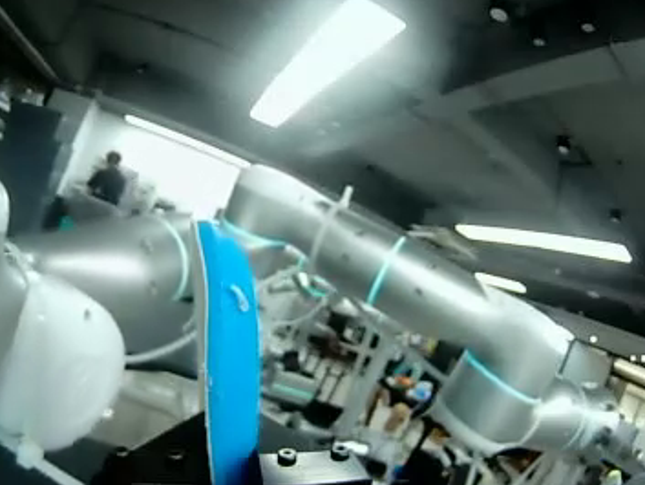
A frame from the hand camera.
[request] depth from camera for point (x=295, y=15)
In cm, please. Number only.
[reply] 247.2
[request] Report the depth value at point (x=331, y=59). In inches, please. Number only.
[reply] 80.5
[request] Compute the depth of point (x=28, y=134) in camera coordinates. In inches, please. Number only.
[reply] 57.4
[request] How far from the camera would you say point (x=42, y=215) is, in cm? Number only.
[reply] 152.7
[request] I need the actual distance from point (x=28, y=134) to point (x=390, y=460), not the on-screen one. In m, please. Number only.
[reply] 2.803
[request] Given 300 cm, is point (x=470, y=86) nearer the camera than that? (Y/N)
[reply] Y.
